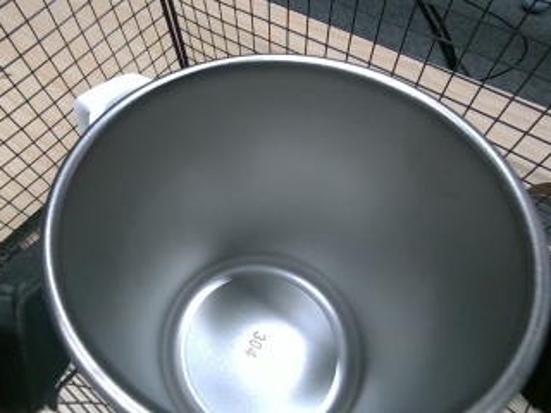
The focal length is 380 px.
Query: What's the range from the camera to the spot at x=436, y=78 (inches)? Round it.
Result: 12 inches
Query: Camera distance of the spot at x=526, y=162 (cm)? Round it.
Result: 27 centimeters
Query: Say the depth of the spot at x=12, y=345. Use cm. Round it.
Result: 6 centimeters
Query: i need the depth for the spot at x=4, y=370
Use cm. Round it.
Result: 6 centimeters
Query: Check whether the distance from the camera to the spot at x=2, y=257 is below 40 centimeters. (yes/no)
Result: yes
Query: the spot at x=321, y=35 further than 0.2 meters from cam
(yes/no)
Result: yes
